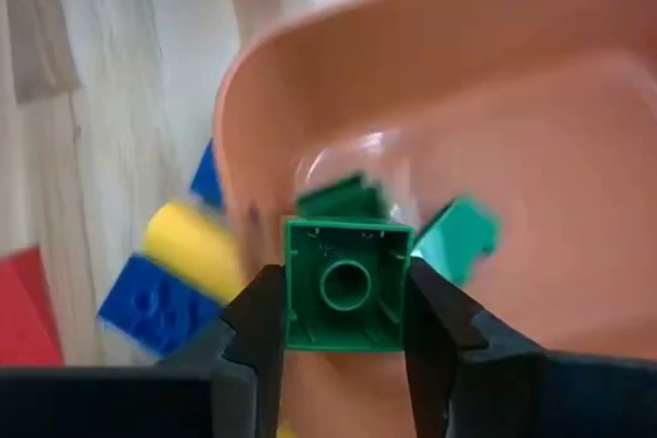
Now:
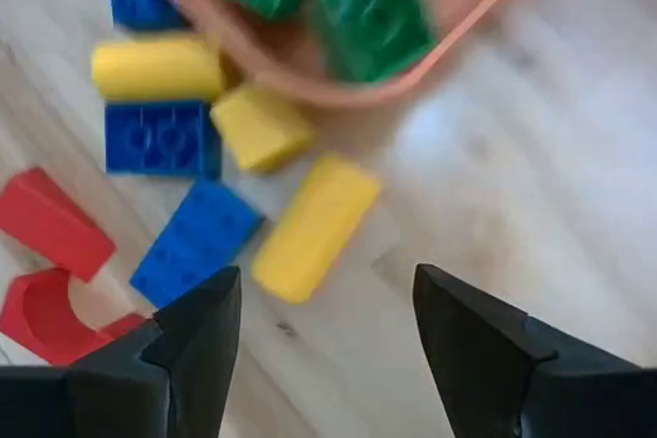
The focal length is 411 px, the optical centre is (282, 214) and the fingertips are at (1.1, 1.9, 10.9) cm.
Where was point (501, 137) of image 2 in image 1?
out of view
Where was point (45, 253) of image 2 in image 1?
out of view
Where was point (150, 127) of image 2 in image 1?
[159, 300]
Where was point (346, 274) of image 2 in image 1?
out of view
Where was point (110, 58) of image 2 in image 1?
[161, 222]
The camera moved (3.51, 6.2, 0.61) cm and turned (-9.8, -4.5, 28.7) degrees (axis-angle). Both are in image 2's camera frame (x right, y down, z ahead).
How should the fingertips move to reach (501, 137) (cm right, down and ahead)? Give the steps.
Same point in image 1: out of view, so can't triangulate
Depth ≈ 16.8 cm
Right of the camera = (x - centre x) * depth / focal length = (501 - 282) * 16.8 / 411 = 9.0 cm
Down from the camera = (y - centre y) * depth / focal length = (137 - 214) * 16.8 / 411 = -3.1 cm
From the fingertips = (right, down, depth) - fingertips = (9.0, -3.1, 16.8) - (1.1, 1.9, 10.9) = (7.9, -5.0, 5.9) cm
Between the fingers? no
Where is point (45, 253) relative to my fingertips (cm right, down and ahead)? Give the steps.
Same point in image 1: out of view, so can't triangulate
Depth ≈ 20.5 cm
Right of the camera ≈ -12.0 cm
Down from the camera ≈ 2.0 cm
From the fingertips = (right, down, depth) - fingertips = (-12.0, 2.0, 20.5) - (1.1, 1.9, 10.9) = (-13.1, 0.1, 9.6) cm
Between the fingers? no
